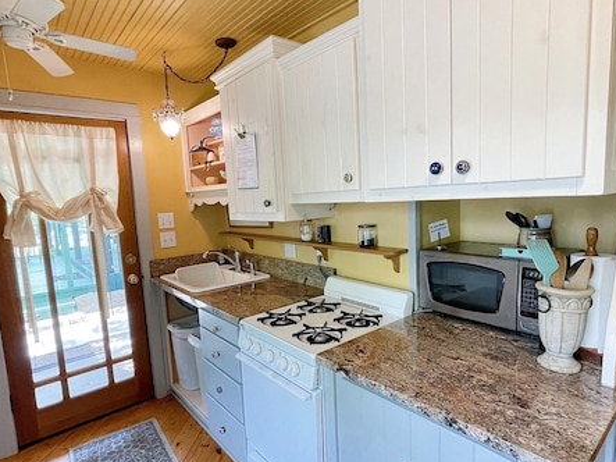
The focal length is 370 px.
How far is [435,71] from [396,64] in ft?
0.51

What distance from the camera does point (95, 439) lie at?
2.35 meters

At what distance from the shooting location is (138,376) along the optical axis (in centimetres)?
273

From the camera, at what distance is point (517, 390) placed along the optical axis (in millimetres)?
1045

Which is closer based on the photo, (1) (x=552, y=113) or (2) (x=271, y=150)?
(1) (x=552, y=113)

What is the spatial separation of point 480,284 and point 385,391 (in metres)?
0.64

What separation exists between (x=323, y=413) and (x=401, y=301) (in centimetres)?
63

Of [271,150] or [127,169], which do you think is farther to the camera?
[127,169]

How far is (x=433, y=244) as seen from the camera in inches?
68.7

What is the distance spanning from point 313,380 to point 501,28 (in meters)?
1.26

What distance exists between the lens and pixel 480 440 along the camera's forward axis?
35.0 inches

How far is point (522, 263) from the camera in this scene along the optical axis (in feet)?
4.30

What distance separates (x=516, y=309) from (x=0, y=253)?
2.77 m

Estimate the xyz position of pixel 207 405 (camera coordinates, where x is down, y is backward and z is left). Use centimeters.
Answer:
(110, -225, 63)

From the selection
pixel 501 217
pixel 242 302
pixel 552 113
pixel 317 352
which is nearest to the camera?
pixel 552 113

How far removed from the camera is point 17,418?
226cm

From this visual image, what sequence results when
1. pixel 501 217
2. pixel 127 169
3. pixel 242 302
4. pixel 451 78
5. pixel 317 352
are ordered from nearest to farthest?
pixel 451 78, pixel 317 352, pixel 501 217, pixel 242 302, pixel 127 169

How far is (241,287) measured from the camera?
2.45 metres

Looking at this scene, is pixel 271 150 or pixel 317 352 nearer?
pixel 317 352

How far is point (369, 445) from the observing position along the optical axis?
3.92 feet

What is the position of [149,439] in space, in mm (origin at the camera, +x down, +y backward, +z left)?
(1356, -2319, 1033)

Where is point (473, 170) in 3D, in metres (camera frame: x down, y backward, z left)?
(-0.18, -1.13, -0.50)

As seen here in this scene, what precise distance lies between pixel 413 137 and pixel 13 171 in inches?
90.8
